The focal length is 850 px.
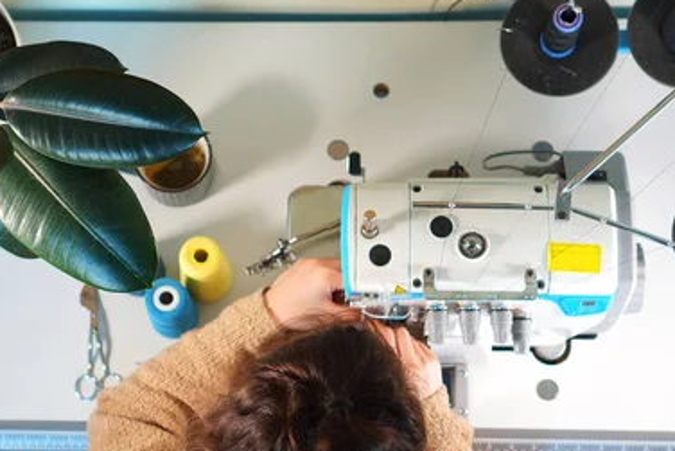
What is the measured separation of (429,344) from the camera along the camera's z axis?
3.81ft

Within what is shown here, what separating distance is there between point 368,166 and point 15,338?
25.6 inches

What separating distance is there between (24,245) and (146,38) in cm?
59

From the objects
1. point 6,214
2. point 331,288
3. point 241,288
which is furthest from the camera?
point 241,288

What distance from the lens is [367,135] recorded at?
1.45m

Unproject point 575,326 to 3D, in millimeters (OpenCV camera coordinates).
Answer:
(322, 137, 1160)

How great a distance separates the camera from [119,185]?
101 centimetres

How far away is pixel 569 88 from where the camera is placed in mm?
1261

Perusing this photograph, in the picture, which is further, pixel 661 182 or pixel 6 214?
pixel 661 182

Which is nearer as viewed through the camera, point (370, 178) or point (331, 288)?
point (331, 288)

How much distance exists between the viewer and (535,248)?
103 cm

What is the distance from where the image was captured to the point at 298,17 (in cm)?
156

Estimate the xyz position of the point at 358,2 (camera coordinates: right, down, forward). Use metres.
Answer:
(0.04, -0.40, 1.53)

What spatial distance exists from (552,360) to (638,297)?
197 mm

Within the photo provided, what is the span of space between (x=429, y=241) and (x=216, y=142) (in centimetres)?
54

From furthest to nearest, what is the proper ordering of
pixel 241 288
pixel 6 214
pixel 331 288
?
pixel 241 288
pixel 331 288
pixel 6 214

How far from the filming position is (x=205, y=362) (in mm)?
1182

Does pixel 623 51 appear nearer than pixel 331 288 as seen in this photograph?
No

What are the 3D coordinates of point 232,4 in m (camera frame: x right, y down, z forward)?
(-0.19, -0.40, 1.53)

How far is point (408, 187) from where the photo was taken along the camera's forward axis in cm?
105

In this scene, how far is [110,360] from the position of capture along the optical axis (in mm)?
1359

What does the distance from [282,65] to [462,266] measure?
61cm

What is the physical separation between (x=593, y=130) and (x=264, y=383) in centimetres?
79
